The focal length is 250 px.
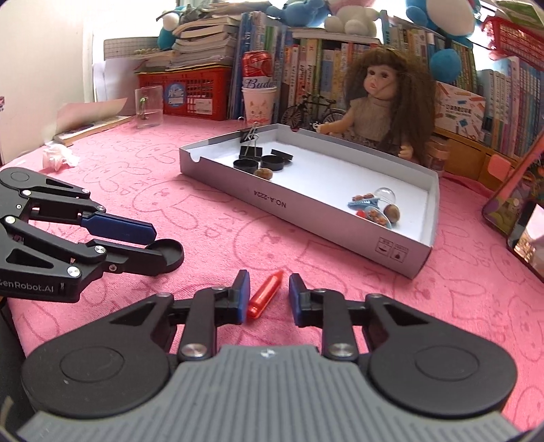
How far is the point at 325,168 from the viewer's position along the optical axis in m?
0.369

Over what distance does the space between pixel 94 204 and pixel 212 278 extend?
11.0 centimetres

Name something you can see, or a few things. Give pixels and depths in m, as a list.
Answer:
- pink rabbit-print cloth [340,272]: 0.193 m
- grey cardboard tray [306,207]: 0.223 m

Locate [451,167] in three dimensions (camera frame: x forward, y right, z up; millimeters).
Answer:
(419, 376, 101)

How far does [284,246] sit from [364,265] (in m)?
0.071

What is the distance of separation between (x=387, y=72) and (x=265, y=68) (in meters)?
0.261

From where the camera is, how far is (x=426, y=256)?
17.1 centimetres

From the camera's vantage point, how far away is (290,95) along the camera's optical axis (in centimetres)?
57.0

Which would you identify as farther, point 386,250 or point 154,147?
point 154,147

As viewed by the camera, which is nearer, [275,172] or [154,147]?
[275,172]

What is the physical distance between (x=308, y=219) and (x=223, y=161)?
0.182 meters

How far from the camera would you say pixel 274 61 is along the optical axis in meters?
0.541

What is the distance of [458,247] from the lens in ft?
0.749

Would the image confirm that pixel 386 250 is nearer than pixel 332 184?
Yes

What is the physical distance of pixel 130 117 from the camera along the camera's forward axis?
2.011ft

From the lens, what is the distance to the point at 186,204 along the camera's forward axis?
0.258 metres

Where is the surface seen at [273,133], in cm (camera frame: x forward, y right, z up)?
(46.1, 0.7, 15.7)

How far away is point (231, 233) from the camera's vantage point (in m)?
0.223
